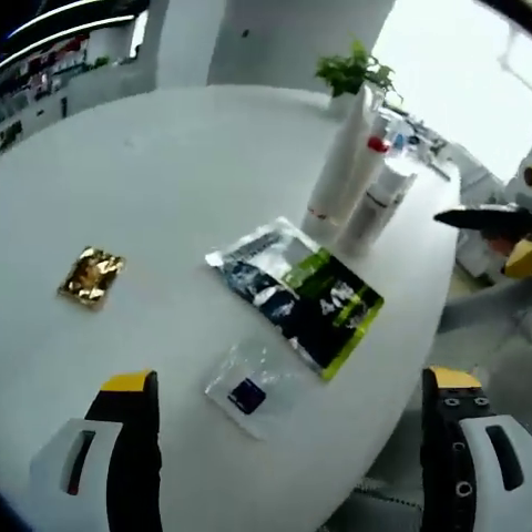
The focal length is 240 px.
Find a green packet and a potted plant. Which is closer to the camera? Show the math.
Green packet: at (310, 296), depth: about 22.1 cm
Potted plant: at (345, 74), depth: about 67.1 cm
Depths: 22.1 < 67.1
Answer: green packet
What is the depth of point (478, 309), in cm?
22.8
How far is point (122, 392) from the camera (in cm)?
7.2
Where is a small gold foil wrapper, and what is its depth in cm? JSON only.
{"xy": [91, 276], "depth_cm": 17.2}
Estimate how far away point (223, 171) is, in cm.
32.6
